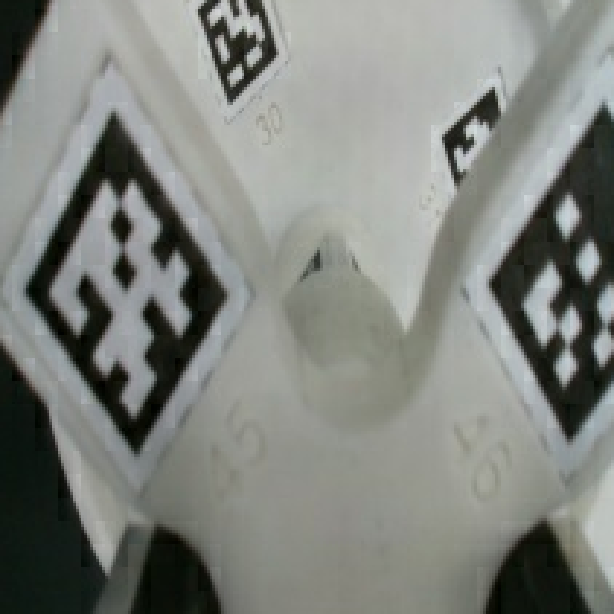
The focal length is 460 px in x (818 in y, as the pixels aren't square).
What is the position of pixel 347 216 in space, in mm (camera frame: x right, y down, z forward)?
(13, -16, 146)

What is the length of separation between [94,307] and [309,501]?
3.0 centimetres

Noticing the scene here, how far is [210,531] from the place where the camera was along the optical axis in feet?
0.204

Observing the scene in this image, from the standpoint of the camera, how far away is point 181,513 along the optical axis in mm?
62

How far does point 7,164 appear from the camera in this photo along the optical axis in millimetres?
52

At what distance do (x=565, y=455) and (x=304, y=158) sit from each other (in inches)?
3.96

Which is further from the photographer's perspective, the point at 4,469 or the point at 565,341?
the point at 4,469

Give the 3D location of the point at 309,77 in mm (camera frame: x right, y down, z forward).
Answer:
(1, -40, 142)

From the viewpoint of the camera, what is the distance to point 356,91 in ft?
0.468

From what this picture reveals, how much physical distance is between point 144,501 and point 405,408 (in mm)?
35

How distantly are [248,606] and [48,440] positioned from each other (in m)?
0.155

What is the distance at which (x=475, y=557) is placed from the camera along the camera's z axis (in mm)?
62

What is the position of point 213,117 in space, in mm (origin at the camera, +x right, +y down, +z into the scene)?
(-29, -33, 143)

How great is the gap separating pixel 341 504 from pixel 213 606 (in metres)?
0.020

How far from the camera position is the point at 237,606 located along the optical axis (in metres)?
0.064

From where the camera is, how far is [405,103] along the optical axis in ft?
0.471

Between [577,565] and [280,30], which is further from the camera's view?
[280,30]

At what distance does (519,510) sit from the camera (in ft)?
0.199

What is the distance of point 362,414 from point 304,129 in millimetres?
92

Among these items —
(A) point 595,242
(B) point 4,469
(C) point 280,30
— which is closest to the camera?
(A) point 595,242

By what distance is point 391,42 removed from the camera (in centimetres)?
14.0

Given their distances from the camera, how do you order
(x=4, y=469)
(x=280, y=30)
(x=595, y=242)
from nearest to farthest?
(x=595, y=242) < (x=280, y=30) < (x=4, y=469)

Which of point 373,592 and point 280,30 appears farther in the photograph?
point 280,30
